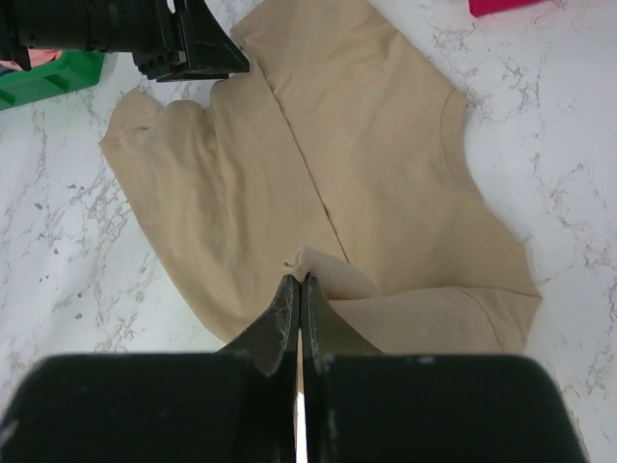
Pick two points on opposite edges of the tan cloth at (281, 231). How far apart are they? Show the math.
Real size ~ 31.3 cm
Edges: (176, 285), (461, 140)
Size in pixels = sqrt((461 - 176)**2 + (285 - 140)**2) = 320 px
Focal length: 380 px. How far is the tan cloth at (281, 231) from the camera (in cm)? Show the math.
Depth = focal length * real size / size in pixels = 380 * 31.3 / 320 = 37.2 cm
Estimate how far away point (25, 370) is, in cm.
45.2
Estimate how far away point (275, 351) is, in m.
0.077
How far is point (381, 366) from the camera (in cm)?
3.3
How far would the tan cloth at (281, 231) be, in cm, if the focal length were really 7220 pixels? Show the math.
Depth = focal length * real size / size in pixels = 7220 * 31.3 / 320 = 706.2 cm
